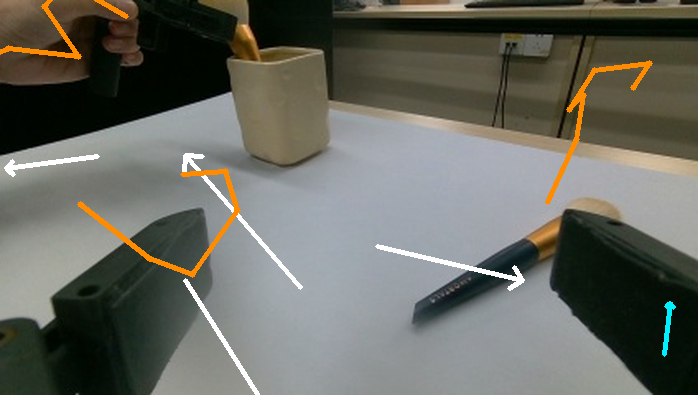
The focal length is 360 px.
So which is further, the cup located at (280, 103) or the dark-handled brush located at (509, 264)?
cup

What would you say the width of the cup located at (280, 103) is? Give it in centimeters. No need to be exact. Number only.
10

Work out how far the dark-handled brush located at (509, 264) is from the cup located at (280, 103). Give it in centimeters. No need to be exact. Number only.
25

